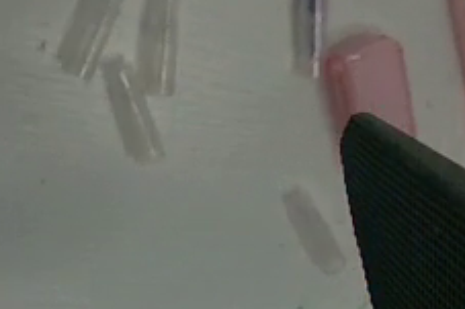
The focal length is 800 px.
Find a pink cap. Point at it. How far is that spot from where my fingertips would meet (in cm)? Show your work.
Where the fingertips would meet: at (91, 177), depth ≈ 14.8 cm
Pink cap: at (365, 80), depth ≈ 27.1 cm
Forward = object depth − fingertip depth = 27.1 − 14.8 = 12.3 cm
Right of the fingertips ≈ 8.6 cm
Down from the fingertips ≈ -1.2 cm
Total distance = √(forward² + right² + down²) = √(12.3² + 8.6² + (-1.2)²) = 15.1 cm
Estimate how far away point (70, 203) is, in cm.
25.8
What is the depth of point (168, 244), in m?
0.272
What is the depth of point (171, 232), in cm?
27.1
